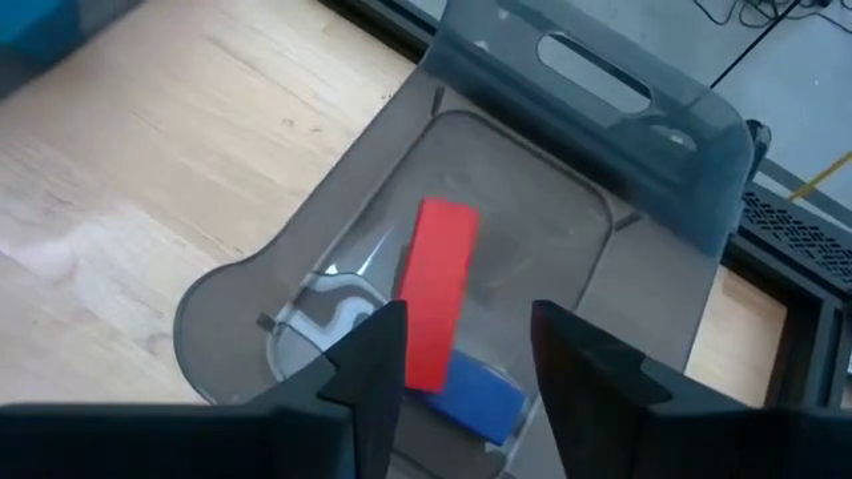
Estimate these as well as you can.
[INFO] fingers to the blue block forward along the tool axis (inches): 2.2
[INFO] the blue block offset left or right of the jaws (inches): right: 0.5
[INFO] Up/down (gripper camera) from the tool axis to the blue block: down
